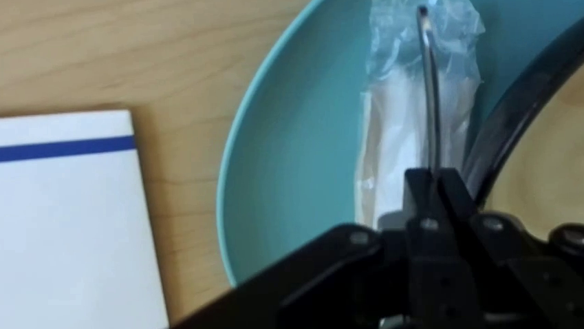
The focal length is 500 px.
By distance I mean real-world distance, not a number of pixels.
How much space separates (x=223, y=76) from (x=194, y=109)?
0.059 feet

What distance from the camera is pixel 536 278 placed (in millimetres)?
95

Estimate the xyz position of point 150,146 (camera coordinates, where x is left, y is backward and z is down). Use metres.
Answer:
(0.056, -0.207, -0.007)

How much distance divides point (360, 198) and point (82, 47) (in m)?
0.125

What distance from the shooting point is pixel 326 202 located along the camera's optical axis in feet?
0.757

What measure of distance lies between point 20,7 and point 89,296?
12.5 centimetres

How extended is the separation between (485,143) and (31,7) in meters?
0.159

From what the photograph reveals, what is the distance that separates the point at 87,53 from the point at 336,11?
8.9 centimetres

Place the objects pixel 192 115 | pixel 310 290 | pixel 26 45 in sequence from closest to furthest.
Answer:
pixel 310 290 → pixel 26 45 → pixel 192 115

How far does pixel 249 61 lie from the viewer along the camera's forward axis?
0.642 ft

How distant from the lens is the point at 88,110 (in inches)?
7.71

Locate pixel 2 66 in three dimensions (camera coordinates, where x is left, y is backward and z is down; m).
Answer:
(0.100, -0.184, -0.034)

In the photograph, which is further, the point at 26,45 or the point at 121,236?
the point at 121,236

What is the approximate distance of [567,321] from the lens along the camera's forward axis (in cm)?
8.3

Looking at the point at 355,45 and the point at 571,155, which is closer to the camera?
the point at 355,45

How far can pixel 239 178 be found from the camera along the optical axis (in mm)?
207

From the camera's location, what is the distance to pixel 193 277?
24.6 centimetres

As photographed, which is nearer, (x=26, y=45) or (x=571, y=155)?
(x=26, y=45)

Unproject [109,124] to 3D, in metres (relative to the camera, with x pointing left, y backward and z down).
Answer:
(0.068, -0.195, -0.015)

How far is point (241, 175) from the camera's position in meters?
0.207

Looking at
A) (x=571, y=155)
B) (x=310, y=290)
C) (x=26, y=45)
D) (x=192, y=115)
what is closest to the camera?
(x=310, y=290)

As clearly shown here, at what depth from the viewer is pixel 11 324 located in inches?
9.29

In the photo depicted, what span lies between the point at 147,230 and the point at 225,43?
87mm
